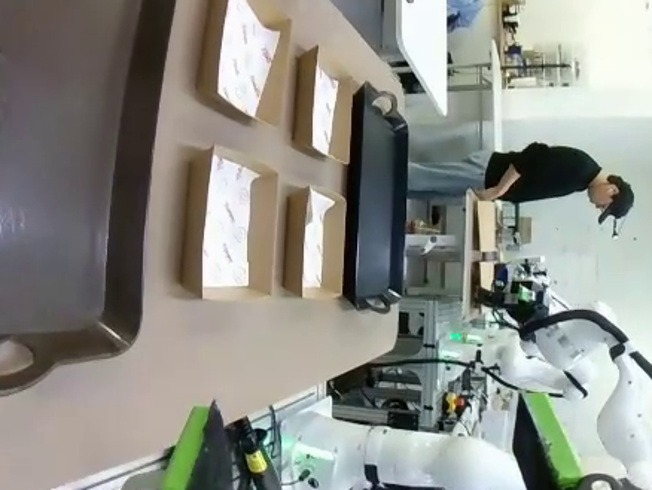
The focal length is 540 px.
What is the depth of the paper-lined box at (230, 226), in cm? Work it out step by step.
Physical size ≈ 15.1 cm
Edges: (225, 300), (236, 153)
Size in the image = √((236 - 225)² + (300 - 153)²) = 147 px
Depth = focal length × physical size / size in the image = 540 × 15.1 / 147 = 55.5 cm
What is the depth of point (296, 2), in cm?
68.4
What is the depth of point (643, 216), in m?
4.478
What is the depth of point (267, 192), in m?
0.592
